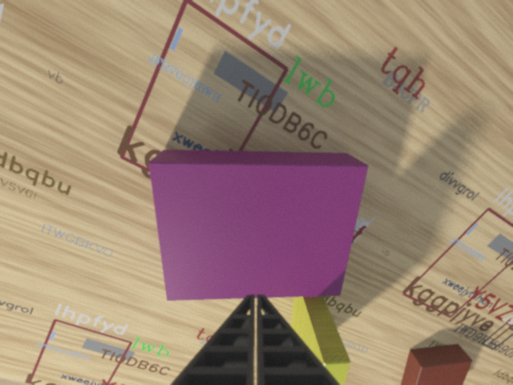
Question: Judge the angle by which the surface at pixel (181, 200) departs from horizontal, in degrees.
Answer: Approx. 0 deg

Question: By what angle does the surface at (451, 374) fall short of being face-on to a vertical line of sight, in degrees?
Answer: Approx. 0 deg

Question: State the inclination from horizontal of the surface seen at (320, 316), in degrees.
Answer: Approx. 90 deg

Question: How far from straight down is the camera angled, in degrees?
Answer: Approx. 23 deg

